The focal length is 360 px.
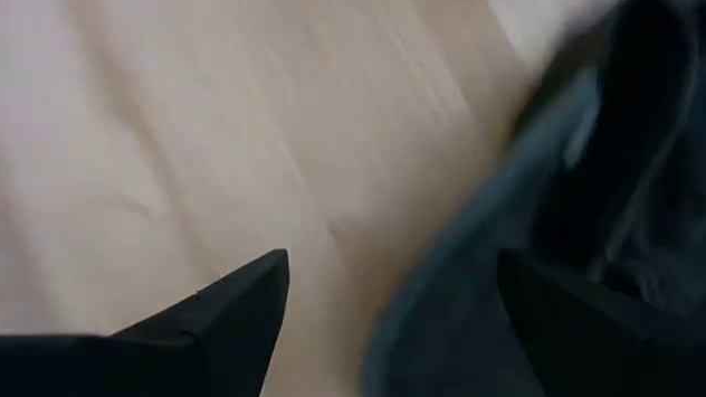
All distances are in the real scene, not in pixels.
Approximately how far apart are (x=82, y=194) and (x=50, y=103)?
3.7 centimetres

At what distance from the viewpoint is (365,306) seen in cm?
14.8

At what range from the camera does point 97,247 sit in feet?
0.42

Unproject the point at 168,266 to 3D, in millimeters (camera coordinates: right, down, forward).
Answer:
(-68, 25, 132)

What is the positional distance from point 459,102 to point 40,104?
7.16 inches

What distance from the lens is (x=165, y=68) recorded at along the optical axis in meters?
0.15

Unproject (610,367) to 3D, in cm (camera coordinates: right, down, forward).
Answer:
(4.6, 3.0, 6.3)

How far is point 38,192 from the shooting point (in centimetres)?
12.6

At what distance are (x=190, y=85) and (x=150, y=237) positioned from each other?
0.213 ft

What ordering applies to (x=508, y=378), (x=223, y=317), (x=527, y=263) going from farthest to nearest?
(x=508, y=378) → (x=527, y=263) → (x=223, y=317)

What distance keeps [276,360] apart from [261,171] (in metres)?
0.07

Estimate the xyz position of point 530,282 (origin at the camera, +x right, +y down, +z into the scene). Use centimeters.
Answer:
(4.3, 2.0, 8.6)

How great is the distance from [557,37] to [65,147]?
26.7 cm

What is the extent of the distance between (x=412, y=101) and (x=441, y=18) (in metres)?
0.06

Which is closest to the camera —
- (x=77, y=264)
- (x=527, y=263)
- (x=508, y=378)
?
(x=527, y=263)

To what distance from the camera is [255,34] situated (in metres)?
0.17

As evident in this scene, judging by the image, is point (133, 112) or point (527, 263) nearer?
point (527, 263)

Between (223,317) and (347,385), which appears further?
(347,385)

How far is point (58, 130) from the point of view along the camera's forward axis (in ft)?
0.44

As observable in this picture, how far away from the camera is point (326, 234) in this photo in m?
0.15

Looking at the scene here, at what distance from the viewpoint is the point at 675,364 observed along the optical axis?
51mm

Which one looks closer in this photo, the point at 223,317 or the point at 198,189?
the point at 223,317

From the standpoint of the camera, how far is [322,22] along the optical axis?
178 millimetres
